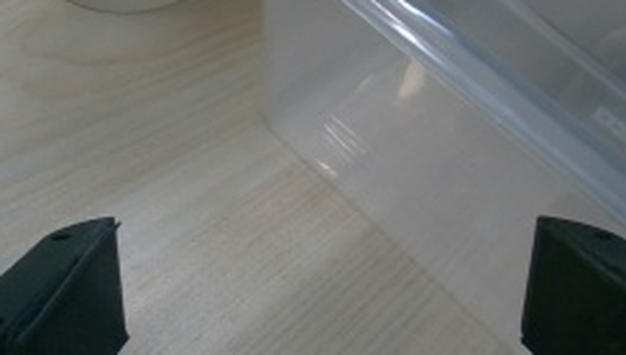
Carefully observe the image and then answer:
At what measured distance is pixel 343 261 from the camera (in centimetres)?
13.8

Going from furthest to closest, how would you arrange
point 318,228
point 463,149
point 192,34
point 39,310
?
1. point 192,34
2. point 318,228
3. point 463,149
4. point 39,310

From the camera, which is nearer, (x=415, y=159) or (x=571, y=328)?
(x=571, y=328)

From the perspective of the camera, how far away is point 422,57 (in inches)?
3.92

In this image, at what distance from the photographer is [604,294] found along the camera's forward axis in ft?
0.255

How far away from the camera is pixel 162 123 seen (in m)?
0.145

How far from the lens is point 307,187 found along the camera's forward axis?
5.80 inches

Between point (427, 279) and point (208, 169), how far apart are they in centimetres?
6.3

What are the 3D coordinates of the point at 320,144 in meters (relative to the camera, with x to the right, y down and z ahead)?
(0.002, -0.009, 0.146)

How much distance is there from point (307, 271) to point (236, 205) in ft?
0.080

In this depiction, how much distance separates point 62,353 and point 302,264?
7.1cm

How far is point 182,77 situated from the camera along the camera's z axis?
0.512ft

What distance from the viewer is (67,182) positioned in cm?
12.8

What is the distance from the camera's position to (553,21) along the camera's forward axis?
0.650 ft

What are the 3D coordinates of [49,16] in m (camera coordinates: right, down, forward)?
(-0.075, -0.046, 0.155)

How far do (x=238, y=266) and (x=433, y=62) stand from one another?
0.210ft

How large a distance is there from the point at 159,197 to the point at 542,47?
0.143 meters

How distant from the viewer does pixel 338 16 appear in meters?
0.119

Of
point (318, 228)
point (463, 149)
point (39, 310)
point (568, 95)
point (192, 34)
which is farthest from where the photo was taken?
point (568, 95)

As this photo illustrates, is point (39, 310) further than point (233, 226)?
No

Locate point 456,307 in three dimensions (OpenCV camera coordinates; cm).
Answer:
(3.6, 3.3, 14.0)

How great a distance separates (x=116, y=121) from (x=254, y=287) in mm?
57
